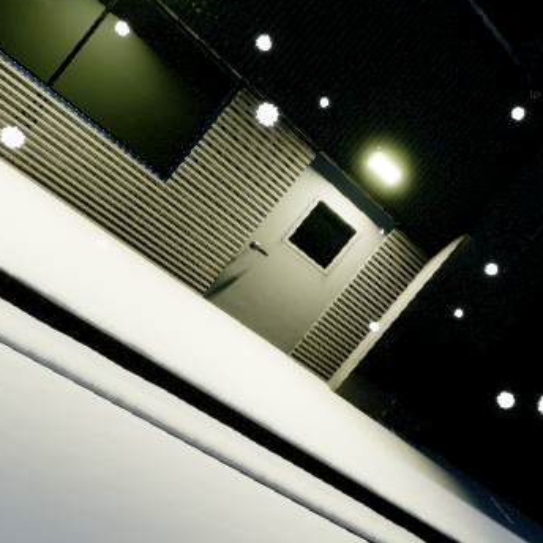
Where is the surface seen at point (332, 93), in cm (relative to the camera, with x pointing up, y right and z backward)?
(218, 77, -612)

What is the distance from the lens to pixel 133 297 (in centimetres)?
484

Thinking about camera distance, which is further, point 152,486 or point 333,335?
point 333,335

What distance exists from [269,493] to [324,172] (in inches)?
155

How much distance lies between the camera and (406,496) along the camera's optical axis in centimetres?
518

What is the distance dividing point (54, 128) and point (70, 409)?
361 cm

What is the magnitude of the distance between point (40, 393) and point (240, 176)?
3.72m

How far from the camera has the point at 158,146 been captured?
606 cm

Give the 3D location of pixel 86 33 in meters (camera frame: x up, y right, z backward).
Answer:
(2.53, -1.94, -5.57)

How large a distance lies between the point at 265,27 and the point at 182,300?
10.7 feet

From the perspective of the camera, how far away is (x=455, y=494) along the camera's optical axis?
270 inches

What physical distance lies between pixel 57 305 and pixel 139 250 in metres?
2.55

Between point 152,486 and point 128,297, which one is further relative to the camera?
point 128,297

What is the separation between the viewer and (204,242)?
636 cm

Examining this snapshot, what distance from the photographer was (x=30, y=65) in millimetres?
5601

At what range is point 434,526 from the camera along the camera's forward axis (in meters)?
5.08

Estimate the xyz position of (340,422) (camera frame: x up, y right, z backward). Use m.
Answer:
(-1.80, 0.85, -6.01)

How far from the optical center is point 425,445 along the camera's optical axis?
27.3 feet

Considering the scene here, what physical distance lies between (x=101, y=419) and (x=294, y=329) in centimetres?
391

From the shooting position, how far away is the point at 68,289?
393cm

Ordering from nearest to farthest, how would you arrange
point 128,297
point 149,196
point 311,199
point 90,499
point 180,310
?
point 90,499, point 128,297, point 180,310, point 149,196, point 311,199

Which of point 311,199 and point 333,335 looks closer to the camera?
point 311,199

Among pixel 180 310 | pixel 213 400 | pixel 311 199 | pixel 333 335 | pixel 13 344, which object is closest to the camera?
pixel 13 344
